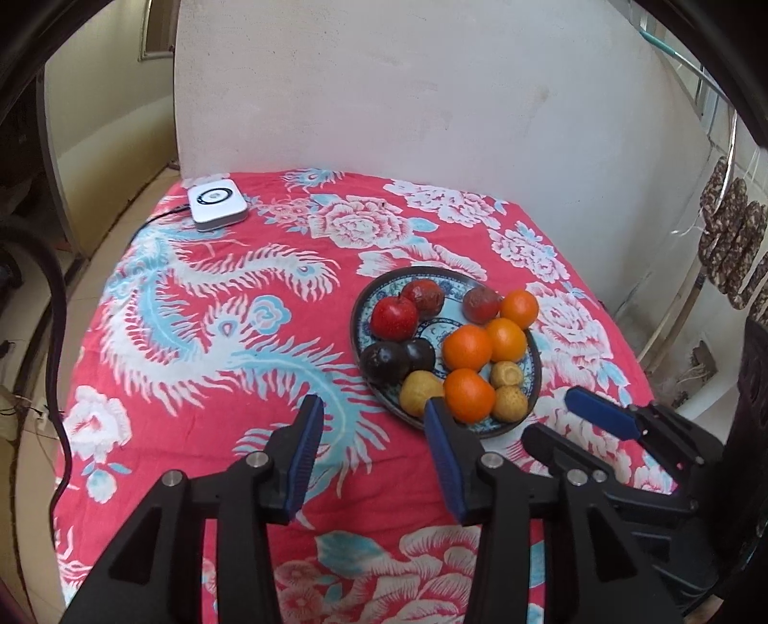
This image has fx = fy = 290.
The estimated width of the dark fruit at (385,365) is 3 cm.
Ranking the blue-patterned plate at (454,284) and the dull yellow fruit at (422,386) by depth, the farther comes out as the blue-patterned plate.
